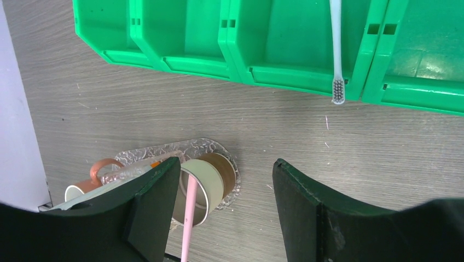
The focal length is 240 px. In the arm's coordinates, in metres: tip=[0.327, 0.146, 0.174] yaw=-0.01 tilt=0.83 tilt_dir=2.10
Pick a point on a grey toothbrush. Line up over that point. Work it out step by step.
Grey toothbrush: pixel (335, 91)
Going straight down, the gripper lands at: (291, 127)
Offset right in the image ≈ 0.052 m
Offset up in the image ≈ 0.044 m
Image right, in the arm's axes = (cos(yaw), sin(yaw)) = (cos(-0.01), sin(-0.01)) = (1.000, -0.010)
Image up, in the arm's axes = (-sin(yaw), cos(yaw)) = (0.010, 1.000)
Move = offset right * image right + offset up * image up = 0.052 * (1.000, -0.010) + 0.044 * (0.010, 1.000) = (0.052, 0.043) m
Goal = tip + move = (0.327, 0.146) + (0.052, 0.043) = (0.379, 0.189) m
Length of the move = sqrt(0.052^2 + 0.043^2) = 0.067 m
Already lined up (within 0.02 m)? 0.067 >= 0.02, so no
